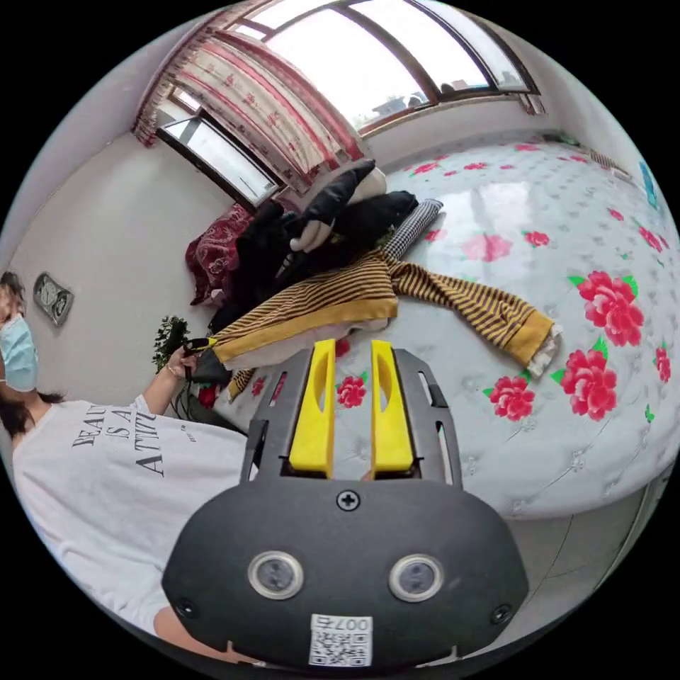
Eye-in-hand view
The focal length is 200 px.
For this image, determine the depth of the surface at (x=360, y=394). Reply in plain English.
The surface at (x=360, y=394) has a depth from the camera of 35.6 cm.

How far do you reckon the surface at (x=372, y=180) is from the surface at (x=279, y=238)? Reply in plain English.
Measured in 3D, the distance from the surface at (x=372, y=180) to the surface at (x=279, y=238) is 33.2 cm.

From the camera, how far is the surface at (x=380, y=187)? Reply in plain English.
In this image, the depth of the surface at (x=380, y=187) is roughly 40.5 cm.

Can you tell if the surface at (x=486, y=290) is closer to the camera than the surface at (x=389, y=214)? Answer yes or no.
Yes.

